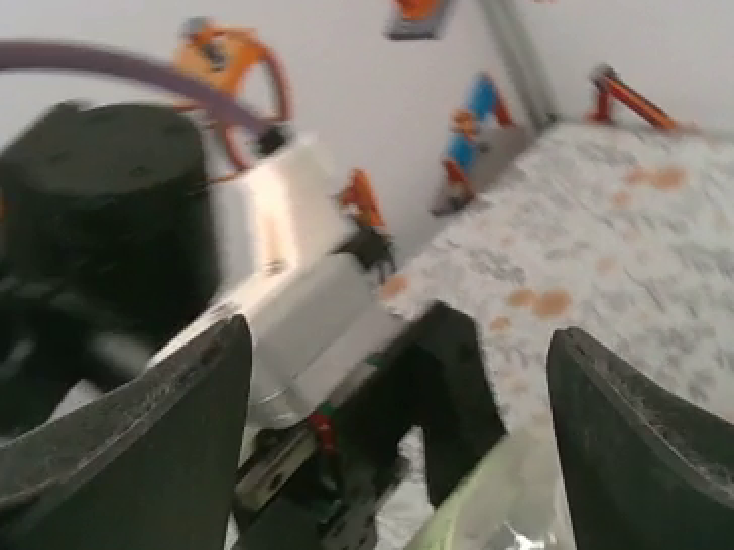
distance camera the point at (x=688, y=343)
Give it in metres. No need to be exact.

0.66

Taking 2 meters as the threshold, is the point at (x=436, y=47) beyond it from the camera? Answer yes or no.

no

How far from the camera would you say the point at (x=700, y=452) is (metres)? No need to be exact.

0.08

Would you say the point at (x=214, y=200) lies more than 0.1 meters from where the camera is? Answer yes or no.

yes

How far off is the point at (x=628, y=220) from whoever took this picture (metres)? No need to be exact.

0.81

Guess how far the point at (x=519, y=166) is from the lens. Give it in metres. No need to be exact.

1.00

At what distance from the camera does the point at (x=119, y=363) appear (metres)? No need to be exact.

0.28

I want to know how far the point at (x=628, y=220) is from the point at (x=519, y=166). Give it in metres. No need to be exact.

0.22

